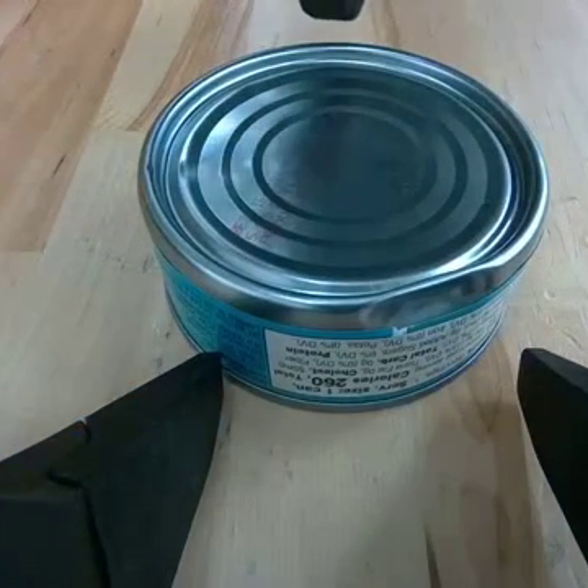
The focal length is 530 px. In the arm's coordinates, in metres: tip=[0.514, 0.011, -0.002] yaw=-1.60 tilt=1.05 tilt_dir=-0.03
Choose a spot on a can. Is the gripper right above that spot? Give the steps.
Can: pixel (343, 196)
Where the gripper would land: (382, 380)
Offset right in the image ~ -0.008 m
Offset up in the image ~ 0.023 m
Image right, in the arm's axes = (cos(yaw), sin(yaw)) = (cos(-1.60), sin(-1.60)) = (-0.029, -1.000)
Image up, in the arm's axes = (-sin(yaw), cos(yaw)) = (1.000, -0.029)
Move = offset right * image right + offset up * image up = -0.008 * (-0.029, -1.000) + 0.023 * (1.000, -0.029) = (0.023, 0.007) m
New position = tip + move = (0.514, 0.011) + (0.023, 0.007) = (0.537, 0.018) m
Length of the move = sqrt(0.023**2 + 0.007**2) = 0.024 m
Lined up (within 0.02 m)? 0.024 >= 0.02, so no
